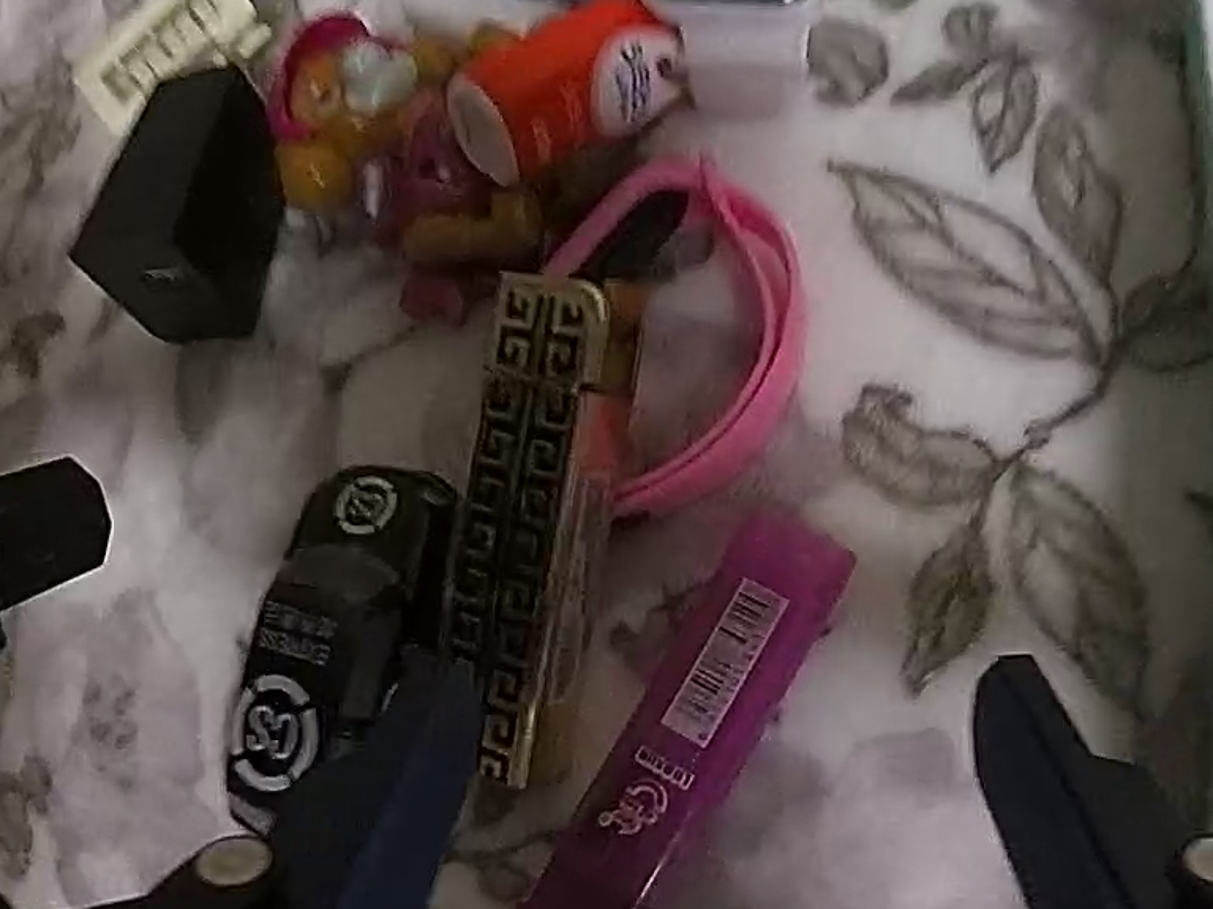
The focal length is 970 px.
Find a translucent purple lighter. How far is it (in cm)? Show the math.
Pixel: (760, 617)
Opposite edges: (633, 712), (738, 774)
Size in the image = √((738 − 633)² + (774 − 712)²) = 122 px
Actual size ≈ 1.9 cm
Depth = focal length × actual size / size in the image = 970 × 1.9 / 122 = 15.1 cm
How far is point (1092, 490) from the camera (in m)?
0.15
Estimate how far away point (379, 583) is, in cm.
15.2
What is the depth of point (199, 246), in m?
0.18
